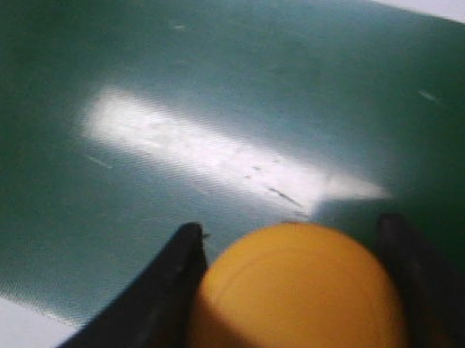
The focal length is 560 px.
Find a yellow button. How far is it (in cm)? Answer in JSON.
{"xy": [298, 317], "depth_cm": 8.9}
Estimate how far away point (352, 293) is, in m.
0.09
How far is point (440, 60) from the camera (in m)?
0.20
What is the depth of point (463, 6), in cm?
27.6
